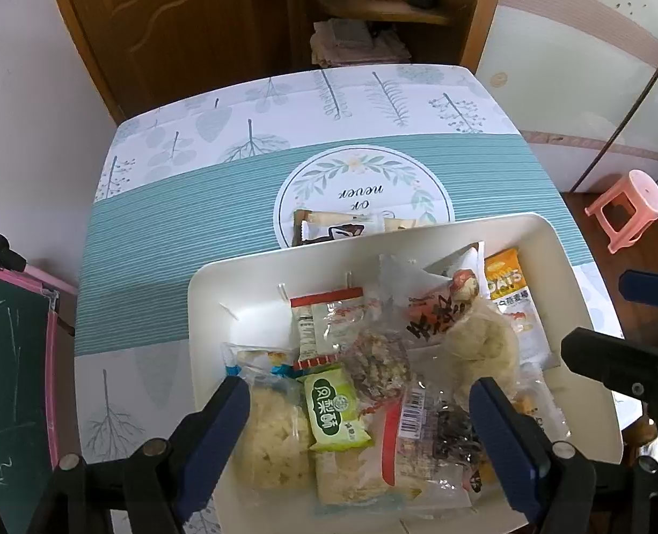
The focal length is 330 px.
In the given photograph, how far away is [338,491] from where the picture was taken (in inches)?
8.59

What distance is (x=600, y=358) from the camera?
0.085 m

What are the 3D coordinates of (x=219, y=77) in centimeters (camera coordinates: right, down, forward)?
(-47.9, -81.5, 119.0)

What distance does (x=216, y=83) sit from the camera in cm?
121.4

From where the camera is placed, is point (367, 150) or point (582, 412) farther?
point (367, 150)

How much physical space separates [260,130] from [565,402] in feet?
1.629

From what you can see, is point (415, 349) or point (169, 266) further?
point (169, 266)

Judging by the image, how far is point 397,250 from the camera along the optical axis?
0.271m

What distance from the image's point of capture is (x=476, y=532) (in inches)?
6.26

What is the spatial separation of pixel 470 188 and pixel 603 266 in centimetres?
119.2

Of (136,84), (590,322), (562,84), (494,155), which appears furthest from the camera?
(136,84)

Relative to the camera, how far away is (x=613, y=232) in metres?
1.026

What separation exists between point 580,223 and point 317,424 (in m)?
1.470

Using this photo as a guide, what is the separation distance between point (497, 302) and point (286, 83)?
462 millimetres

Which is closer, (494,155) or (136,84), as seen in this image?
(494,155)

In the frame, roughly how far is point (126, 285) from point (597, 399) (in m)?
0.495

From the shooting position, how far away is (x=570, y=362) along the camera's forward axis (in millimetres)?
99

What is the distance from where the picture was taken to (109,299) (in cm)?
33.1

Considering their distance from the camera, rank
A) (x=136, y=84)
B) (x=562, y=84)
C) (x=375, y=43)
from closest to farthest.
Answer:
(x=562, y=84)
(x=375, y=43)
(x=136, y=84)

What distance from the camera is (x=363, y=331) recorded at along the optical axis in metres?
0.250

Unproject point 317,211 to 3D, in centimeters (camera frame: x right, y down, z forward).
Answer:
(-1.3, -6.2, 36.6)

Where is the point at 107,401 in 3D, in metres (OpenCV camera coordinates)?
(-0.246, 0.138, 0.277)

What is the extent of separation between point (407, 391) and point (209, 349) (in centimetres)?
15.6
